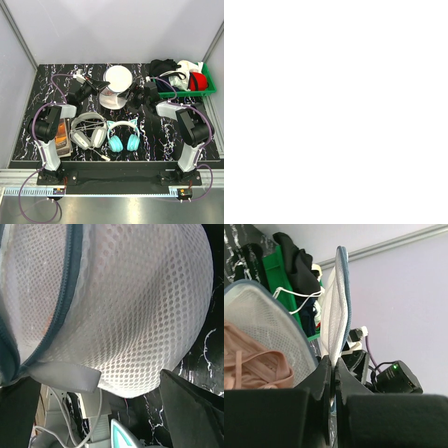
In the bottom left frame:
1. Compute the distance between the fingertips and the grey-blue zipper located at column 63, row 285.
1. 6.7 cm
2. 11.6 cm
3. 20.1 cm
4. 3.8 cm
1. 6.7 cm
